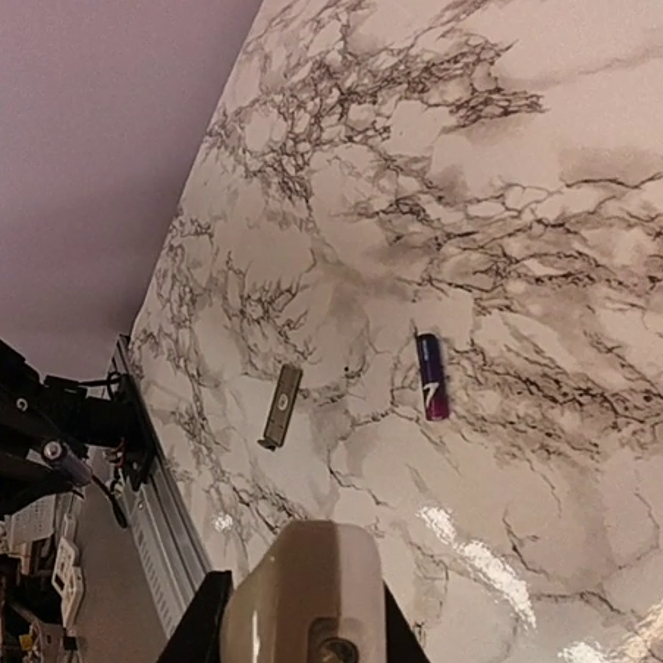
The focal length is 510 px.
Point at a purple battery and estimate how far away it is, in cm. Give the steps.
Location: (429, 345)
Opposite edges: (427, 332), (438, 420)
Span in the image = sqrt((438 - 427)**2 + (420 - 332)**2) = 89 px
Physical span ~ 4.4 cm
Distance from the camera = focal length * physical span / span in the image = 510 * 4.4 / 89 = 25.2 cm
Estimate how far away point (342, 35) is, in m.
0.402
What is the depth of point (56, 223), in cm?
69.5
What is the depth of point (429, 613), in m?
0.206
